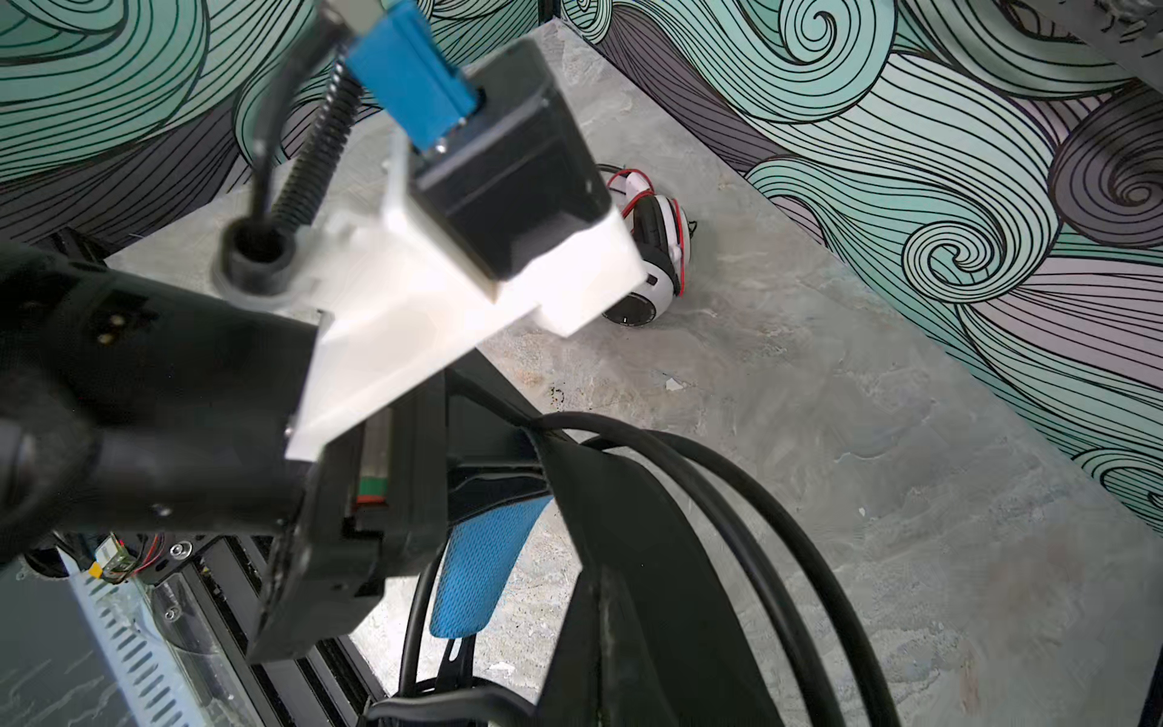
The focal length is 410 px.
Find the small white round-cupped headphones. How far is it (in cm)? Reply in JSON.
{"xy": [660, 225], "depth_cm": 45.3}
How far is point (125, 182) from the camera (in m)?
0.49
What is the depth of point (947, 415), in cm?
51.5
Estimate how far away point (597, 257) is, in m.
0.08
